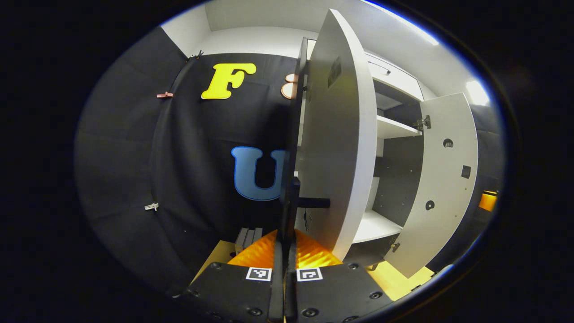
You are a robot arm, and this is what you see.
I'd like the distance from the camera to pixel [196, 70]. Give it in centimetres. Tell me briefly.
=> Estimated at 55.3 cm.
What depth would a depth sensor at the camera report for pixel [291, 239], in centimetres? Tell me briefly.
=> About 11.0 cm from the camera.
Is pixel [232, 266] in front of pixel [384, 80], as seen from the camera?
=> yes
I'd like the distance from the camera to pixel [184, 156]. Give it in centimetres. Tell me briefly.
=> It's roughly 58.7 cm from the lens.
